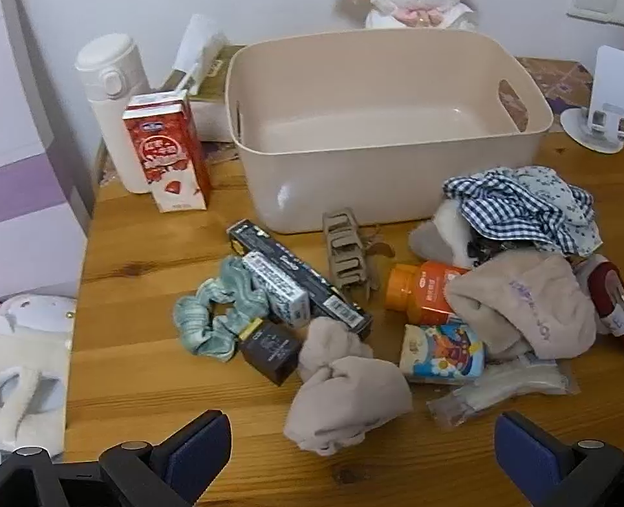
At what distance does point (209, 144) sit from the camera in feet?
1.909

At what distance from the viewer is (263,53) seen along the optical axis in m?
0.525

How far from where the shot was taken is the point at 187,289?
45.7 centimetres

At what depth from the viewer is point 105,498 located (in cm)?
8.2

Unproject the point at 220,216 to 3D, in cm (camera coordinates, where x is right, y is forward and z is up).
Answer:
(-10.0, 51.5, 4.1)

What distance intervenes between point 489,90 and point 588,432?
0.417 m

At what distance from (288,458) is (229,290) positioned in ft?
0.506

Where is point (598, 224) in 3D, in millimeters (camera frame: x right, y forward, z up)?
(336, 489, 41)

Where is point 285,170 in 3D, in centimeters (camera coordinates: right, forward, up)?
(-2.3, 40.2, 7.1)

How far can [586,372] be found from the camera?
0.378 m

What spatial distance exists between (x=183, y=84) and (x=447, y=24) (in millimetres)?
384

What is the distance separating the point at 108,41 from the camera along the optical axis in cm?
46.2

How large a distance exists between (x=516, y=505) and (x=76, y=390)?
1.290 ft

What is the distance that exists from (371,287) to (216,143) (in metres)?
0.284

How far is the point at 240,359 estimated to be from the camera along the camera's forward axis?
40.9 centimetres

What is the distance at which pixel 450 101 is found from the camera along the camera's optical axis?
577mm

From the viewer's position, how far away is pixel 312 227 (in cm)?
47.7
